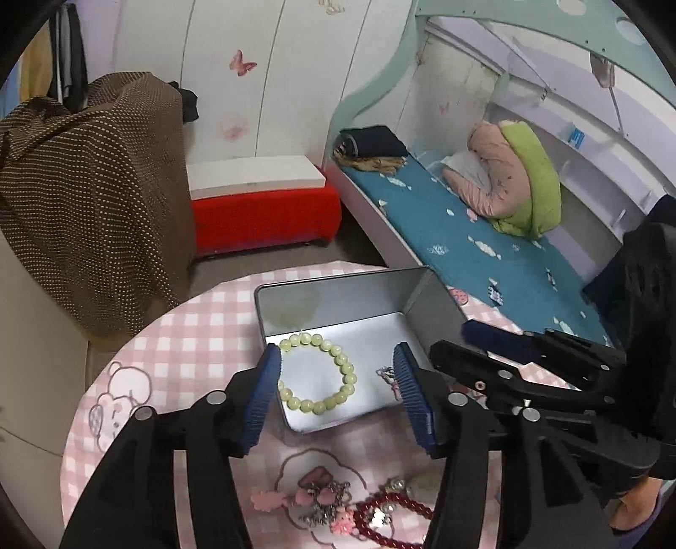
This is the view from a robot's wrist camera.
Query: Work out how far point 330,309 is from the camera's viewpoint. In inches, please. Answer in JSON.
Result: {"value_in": 8.1}
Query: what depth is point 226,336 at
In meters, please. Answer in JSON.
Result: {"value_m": 0.204}
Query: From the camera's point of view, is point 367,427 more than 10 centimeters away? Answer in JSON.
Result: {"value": true}
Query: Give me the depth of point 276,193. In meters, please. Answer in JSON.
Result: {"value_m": 1.052}
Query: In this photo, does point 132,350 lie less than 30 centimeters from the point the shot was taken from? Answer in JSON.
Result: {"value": true}
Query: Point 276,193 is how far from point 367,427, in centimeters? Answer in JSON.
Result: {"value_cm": 104.5}
